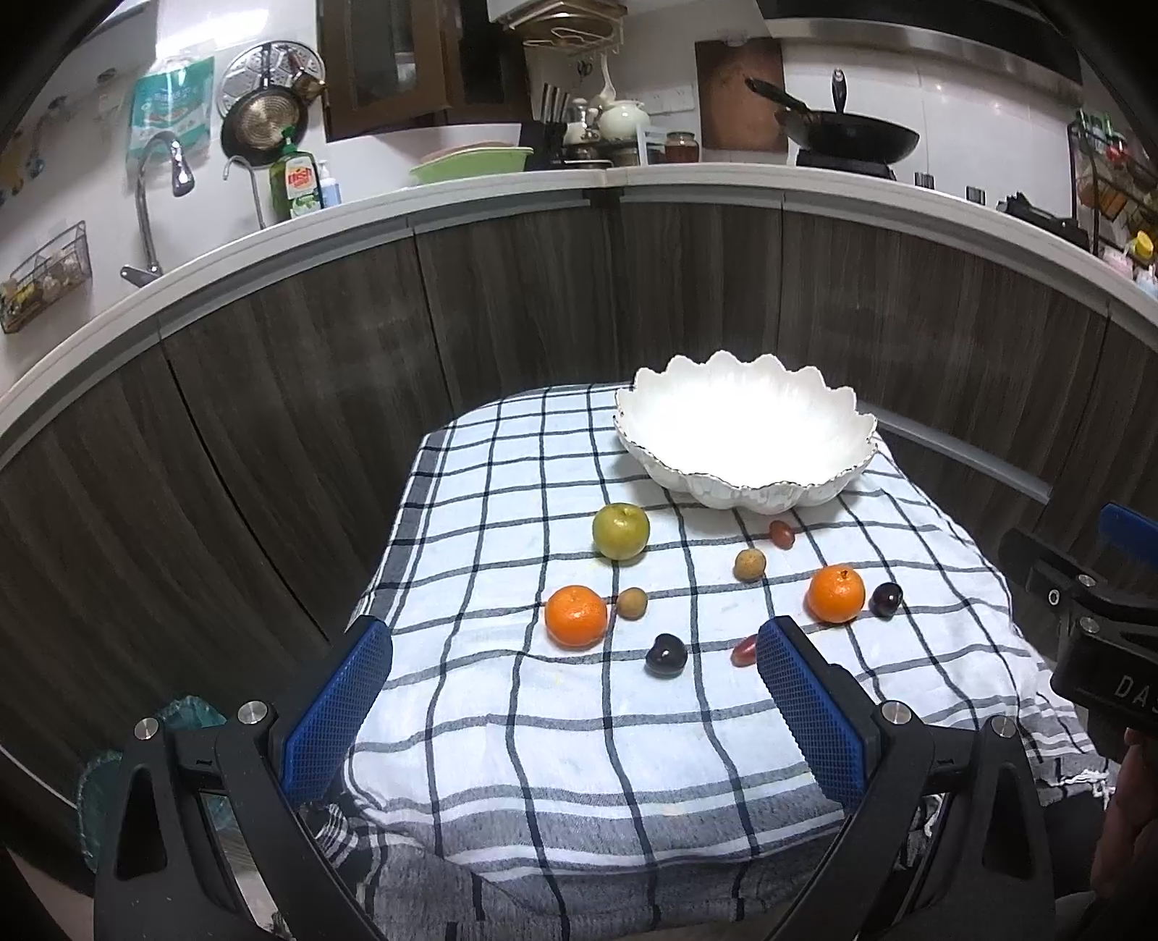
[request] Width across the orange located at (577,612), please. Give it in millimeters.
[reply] 44 mm
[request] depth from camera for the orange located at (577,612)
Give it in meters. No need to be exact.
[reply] 0.30 m
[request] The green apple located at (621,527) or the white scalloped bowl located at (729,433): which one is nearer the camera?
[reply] the green apple
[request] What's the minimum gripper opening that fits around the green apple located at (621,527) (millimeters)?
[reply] 46 mm
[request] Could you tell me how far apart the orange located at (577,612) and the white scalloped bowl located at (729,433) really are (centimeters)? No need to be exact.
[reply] 32 cm
